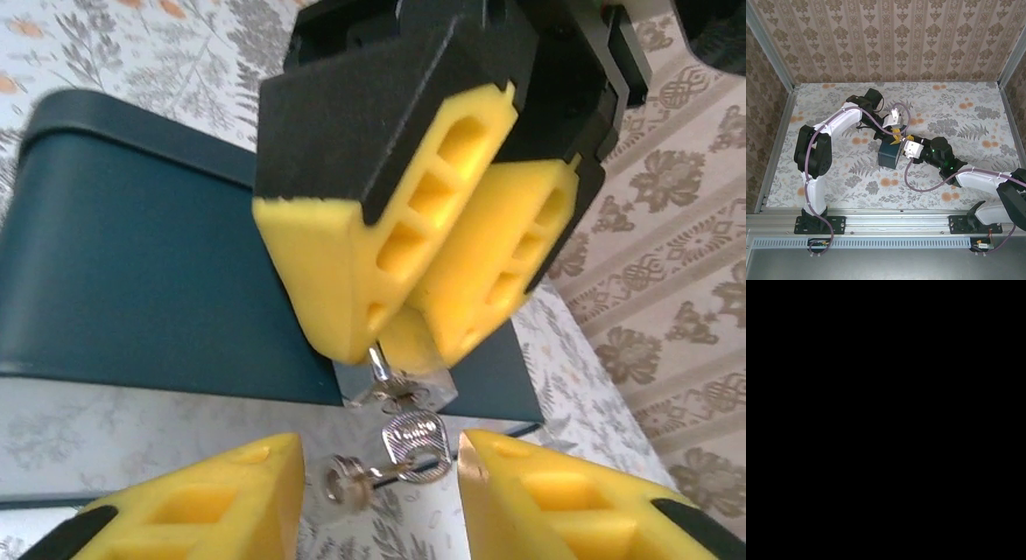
- how far is the padlock at x=359, y=383 away from the gripper tips
Use centimeters.
- around 1.5 cm
